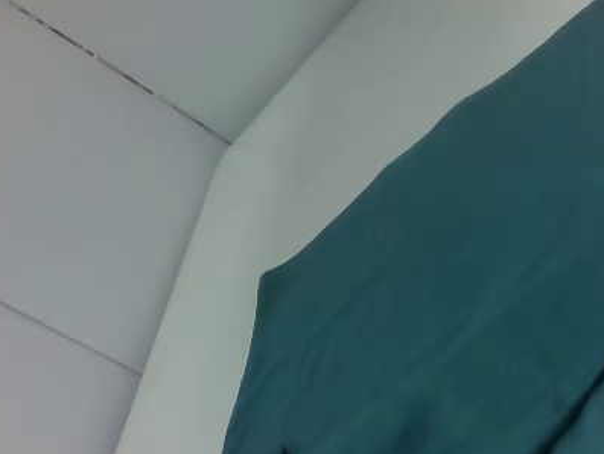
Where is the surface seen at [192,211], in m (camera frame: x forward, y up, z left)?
(1.236, 0.021, 0.147)

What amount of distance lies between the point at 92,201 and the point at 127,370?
8.79 inches

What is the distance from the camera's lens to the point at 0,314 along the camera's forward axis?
102.4cm

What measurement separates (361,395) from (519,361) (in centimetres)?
14.5

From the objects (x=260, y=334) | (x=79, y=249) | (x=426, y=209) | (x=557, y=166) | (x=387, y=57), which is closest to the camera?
(x=557, y=166)

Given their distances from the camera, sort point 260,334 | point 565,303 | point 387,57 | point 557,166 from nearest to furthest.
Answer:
point 565,303 < point 557,166 < point 260,334 < point 387,57

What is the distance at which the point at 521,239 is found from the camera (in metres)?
0.500

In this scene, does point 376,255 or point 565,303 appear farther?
point 376,255

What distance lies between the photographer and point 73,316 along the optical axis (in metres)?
1.070

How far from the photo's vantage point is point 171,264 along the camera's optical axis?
3.866ft

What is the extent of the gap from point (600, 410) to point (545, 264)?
0.109m

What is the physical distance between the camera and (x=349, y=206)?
0.756 meters

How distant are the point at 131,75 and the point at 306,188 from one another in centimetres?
46.5

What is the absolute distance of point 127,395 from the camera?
1.056 metres

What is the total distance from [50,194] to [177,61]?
0.811ft

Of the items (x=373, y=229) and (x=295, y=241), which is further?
(x=295, y=241)

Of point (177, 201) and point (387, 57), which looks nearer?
point (387, 57)

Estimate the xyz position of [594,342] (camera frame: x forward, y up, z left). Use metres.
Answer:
(0.400, -0.050, -0.127)

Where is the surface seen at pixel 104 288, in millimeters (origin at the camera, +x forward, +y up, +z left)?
(1109, -74, 238)

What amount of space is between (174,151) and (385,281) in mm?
701

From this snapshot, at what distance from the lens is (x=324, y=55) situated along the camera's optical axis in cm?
110.2

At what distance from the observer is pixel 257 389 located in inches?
28.06

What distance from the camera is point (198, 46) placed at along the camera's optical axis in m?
1.205
